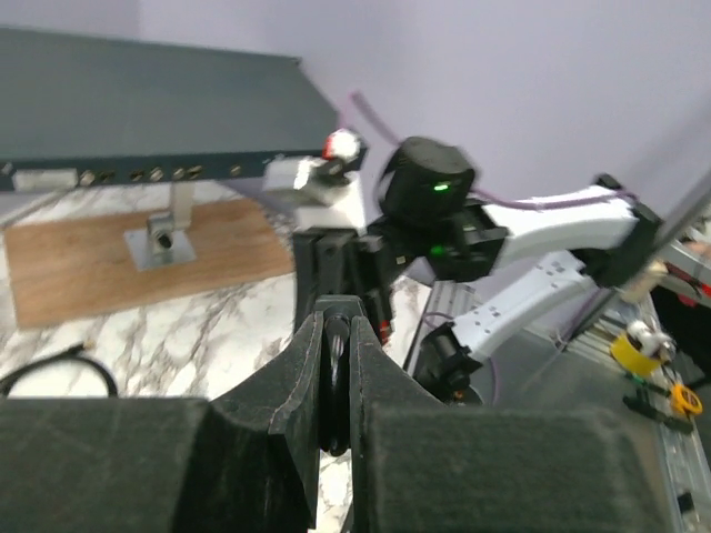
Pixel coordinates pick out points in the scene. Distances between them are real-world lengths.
Determine the distance from the point at <128, 330> to the point at <496, 98>. A rough figure will do. Use a full sentence.
The straight-line distance between the point at <128, 330> and the point at <496, 98> is 693 millimeters.
Determine the distance from the point at <6, 126> to the point at <559, 87>. A rough figure will do. Use a full sentence.
The straight-line distance between the point at <6, 126> and the point at <559, 87> is 728 millimeters.
Determine the distance from the point at <103, 43> to the point at <549, 108>. A rough figure will do. Use a full sentence.
The straight-line distance between the point at <103, 43> and the point at <549, 108> is 675 millimeters.
Along the viewing direction, how far away is the point at <559, 87>? A rough figure will do. Use a full sentence.
The depth of the point at <559, 87> is 679 millimeters.
what is distance of the point at <6, 126> to the camera
A rough figure will do. Use a full sentence.
Measured from the camera, the point at <6, 126> is 430 millimeters away.
